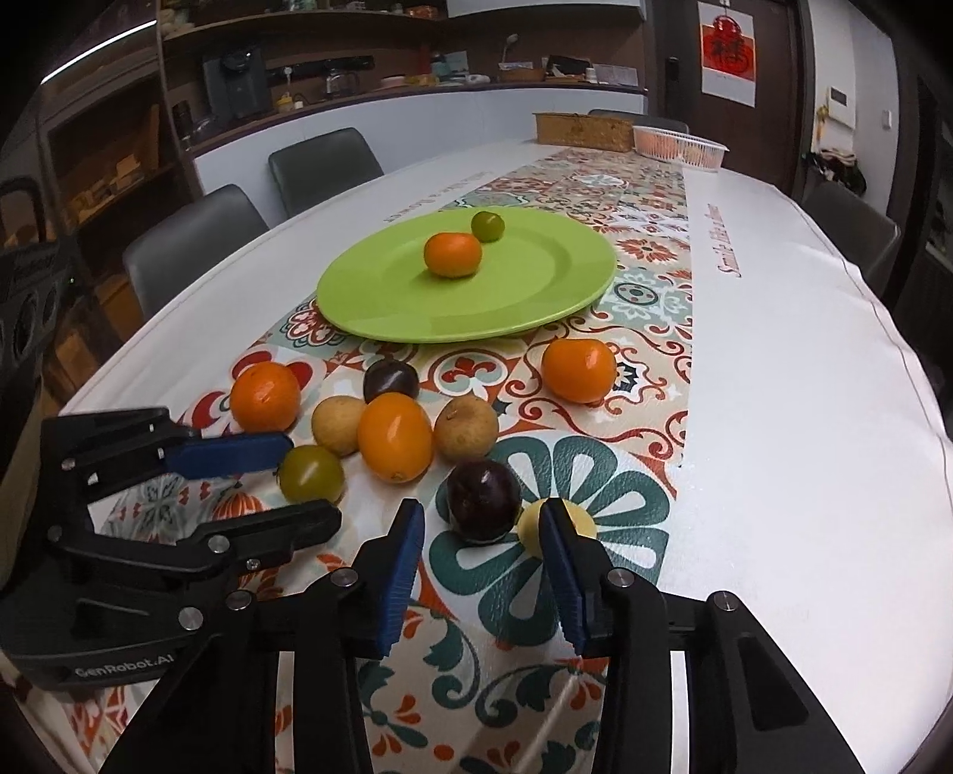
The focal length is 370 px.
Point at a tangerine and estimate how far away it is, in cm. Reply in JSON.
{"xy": [577, 367], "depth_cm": 15.6}
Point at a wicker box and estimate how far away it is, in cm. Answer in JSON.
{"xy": [603, 133], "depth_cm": 71.3}
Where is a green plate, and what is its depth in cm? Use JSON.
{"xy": [551, 264], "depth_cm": 25.7}
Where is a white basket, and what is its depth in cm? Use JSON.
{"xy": [656, 143], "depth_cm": 65.8}
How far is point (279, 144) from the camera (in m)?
0.78
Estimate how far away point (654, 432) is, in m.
0.16
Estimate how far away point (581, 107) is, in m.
1.34
